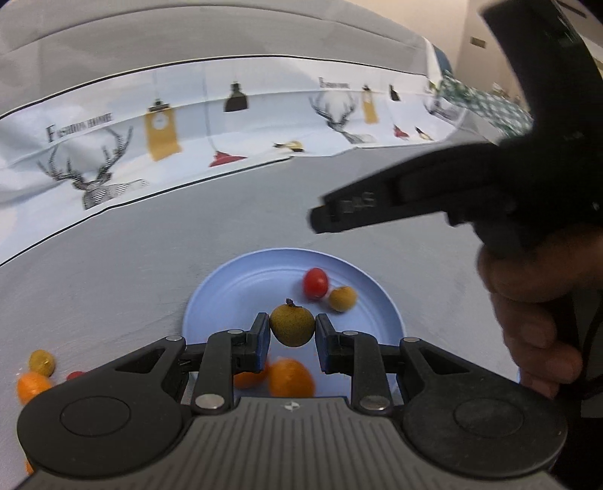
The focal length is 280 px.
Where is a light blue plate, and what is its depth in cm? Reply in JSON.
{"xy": [226, 294], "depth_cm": 27.2}
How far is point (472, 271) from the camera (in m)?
0.35
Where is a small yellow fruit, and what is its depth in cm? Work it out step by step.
Location: (342, 298)
Opposite edges: (328, 304), (357, 294)
Size in pixels = sqrt((357 - 328)^2 + (304 - 294)^2) = 31 px
True size: about 3.1 cm
Distance = focal length * true size / size in pixels = 280 * 3.1 / 31 = 28.0 cm
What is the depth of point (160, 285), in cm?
27.8
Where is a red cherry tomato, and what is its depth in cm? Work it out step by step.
Location: (316, 283)
Opposite edges: (315, 267), (315, 301)
Size in pixels = 301 - 267 = 34 px
True size: about 3.4 cm
Distance = focal length * true size / size in pixels = 280 * 3.4 / 34 = 28.0 cm
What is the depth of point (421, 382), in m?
0.07
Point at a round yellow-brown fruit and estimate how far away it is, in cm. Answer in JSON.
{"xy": [292, 320], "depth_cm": 14.3}
